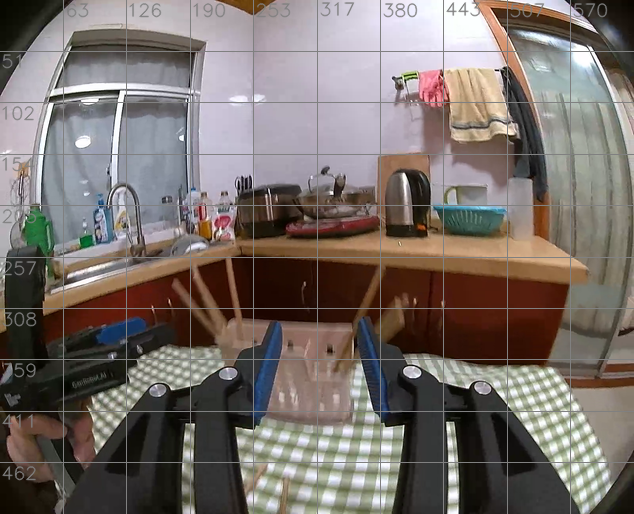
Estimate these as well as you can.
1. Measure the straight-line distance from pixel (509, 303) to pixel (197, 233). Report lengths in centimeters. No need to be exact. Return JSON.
{"answer_cm": 136}
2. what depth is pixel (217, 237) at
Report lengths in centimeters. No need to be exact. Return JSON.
{"answer_cm": 115}
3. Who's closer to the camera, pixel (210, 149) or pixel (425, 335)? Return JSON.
{"answer": "pixel (425, 335)"}
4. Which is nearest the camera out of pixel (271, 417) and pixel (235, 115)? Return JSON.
{"answer": "pixel (271, 417)"}
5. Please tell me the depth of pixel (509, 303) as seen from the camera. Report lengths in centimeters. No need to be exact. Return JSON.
{"answer_cm": 43}
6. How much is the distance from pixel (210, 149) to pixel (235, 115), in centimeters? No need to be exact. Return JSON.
{"answer_cm": 37}
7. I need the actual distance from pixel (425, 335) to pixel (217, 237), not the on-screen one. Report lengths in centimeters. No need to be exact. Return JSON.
{"answer_cm": 103}
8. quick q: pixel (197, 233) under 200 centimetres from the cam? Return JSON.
{"answer": true}
